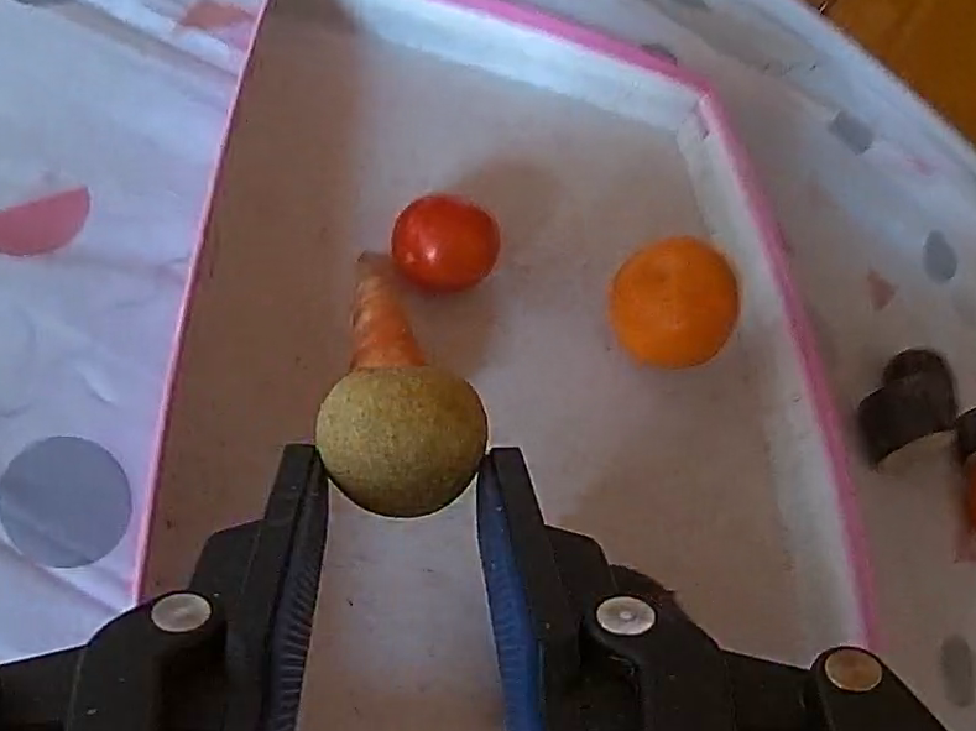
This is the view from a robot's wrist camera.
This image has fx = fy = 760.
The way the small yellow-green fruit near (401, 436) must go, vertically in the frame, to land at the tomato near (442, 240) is up.
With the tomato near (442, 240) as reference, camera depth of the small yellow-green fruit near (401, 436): closer.
